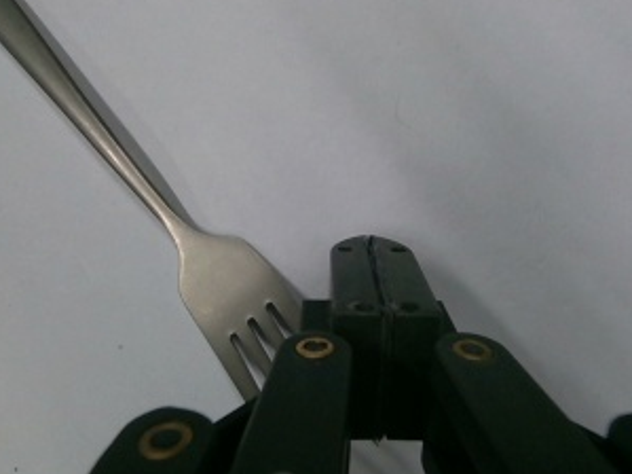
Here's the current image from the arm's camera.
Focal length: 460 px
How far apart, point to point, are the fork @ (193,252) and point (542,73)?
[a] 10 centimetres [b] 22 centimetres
a
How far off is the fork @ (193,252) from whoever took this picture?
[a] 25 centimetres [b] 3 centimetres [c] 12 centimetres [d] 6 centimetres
c
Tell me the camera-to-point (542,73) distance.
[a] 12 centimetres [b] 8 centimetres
a
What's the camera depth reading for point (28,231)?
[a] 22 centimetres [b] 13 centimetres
b
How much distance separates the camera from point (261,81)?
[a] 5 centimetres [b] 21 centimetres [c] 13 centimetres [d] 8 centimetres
c
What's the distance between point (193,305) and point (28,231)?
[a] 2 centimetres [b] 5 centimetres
b
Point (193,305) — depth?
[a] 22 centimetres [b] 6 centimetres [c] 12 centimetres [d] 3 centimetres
c
